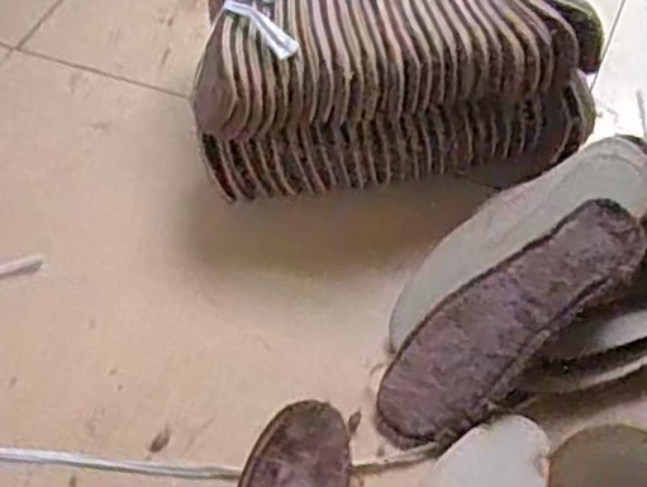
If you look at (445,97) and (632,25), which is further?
(632,25)

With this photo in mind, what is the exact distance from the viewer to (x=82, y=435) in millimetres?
696

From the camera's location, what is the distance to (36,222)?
0.84 meters

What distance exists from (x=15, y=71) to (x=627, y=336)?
0.71m

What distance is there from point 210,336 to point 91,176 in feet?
0.77

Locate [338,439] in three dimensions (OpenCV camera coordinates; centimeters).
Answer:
(1.2, 15.0, 65.3)

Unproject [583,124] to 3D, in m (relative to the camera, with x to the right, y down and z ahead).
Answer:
(0.230, -0.105, 0.740)

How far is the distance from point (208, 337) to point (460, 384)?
0.745 ft

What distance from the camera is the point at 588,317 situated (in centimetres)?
61.7

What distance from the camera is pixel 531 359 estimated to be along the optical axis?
0.62 m

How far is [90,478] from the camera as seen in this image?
2.203 ft

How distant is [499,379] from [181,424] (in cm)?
25.5

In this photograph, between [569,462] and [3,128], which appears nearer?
[569,462]

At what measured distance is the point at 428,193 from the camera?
783 millimetres

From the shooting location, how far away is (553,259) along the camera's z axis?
2.038 ft

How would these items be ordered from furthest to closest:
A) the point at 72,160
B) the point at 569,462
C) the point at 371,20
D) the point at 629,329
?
the point at 72,160
the point at 371,20
the point at 629,329
the point at 569,462

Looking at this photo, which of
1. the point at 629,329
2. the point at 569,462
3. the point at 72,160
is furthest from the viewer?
the point at 72,160

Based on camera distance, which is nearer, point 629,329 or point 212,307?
point 629,329

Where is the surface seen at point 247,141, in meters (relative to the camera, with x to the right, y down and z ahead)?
(-0.065, -0.088, 0.741)

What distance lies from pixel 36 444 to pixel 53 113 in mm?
381

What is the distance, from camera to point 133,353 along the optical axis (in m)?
0.73

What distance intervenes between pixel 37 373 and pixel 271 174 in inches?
10.21

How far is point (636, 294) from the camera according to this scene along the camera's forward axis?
0.63 m
